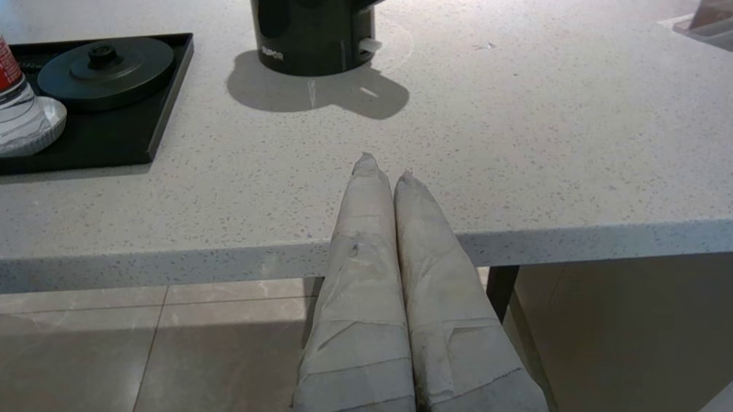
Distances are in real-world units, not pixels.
> Tell me how far it is between the point at x=490, y=18 and the point at x=563, y=314.
62.8 cm
> Tell me how far it is between the point at x=560, y=84 and the point at x=20, y=320.
137.2 cm
> Tell me how far it is between the point at x=718, y=376 and the point at x=281, y=292.
95.8 cm
> Tell me the distance from the viewpoint to the point at x=563, y=314.
93.1 cm
> What depth does the camera see the point at x=490, y=18 at?
55.6 cm
> What's farther from the viewpoint: the point at x=20, y=320 or the point at x=718, y=376?
the point at x=20, y=320
> Of the point at x=207, y=130 and the point at x=281, y=292, which one is farther from the camera?
the point at x=281, y=292
